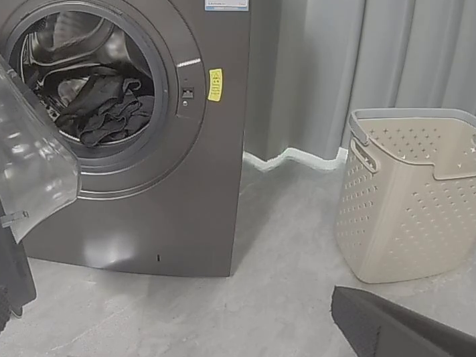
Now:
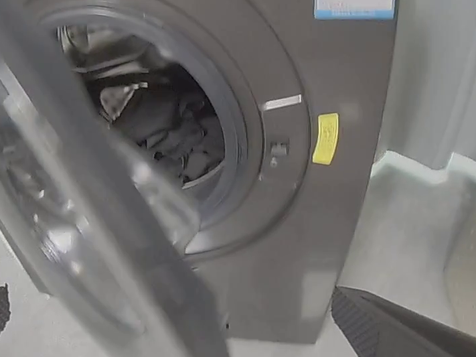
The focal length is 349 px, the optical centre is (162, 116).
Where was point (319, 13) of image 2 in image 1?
[207, 7]
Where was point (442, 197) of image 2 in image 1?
[333, 180]
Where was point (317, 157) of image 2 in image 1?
[211, 97]
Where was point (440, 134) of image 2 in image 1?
[328, 128]
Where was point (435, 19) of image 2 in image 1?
[320, 40]
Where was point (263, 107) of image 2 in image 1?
[177, 65]
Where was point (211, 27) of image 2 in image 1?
[148, 16]
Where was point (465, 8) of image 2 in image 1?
[343, 31]
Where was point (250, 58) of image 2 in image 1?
[170, 34]
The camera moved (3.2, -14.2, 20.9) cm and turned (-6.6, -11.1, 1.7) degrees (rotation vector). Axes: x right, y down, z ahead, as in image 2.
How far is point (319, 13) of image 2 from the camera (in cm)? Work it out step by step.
In image 1: (207, 7)
Lens distortion: too large to triangulate
Depth by eye ~ 26.8 cm
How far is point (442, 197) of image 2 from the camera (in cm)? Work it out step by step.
In image 1: (333, 180)
Lens distortion: too large to triangulate
Depth by eye ~ 78.5 cm
